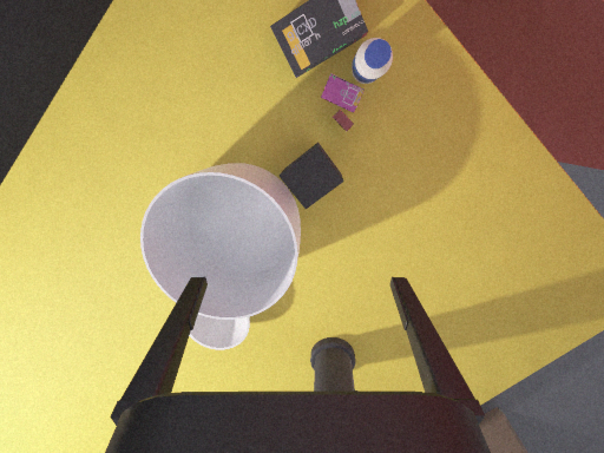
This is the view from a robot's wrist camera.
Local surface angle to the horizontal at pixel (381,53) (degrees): 0
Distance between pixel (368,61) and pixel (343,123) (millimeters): 92
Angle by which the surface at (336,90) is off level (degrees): 0
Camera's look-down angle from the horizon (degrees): 71
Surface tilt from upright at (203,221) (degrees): 90
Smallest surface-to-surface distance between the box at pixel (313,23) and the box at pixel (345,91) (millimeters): 21
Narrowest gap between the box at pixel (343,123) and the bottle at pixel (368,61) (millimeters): 49
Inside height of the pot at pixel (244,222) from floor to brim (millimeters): 133
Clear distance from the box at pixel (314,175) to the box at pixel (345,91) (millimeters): 62
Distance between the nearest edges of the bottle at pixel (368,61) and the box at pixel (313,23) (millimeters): 15
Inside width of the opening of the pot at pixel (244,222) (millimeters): 213
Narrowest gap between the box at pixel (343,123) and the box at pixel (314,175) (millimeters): 42
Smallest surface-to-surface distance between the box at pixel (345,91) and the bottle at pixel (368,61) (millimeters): 7
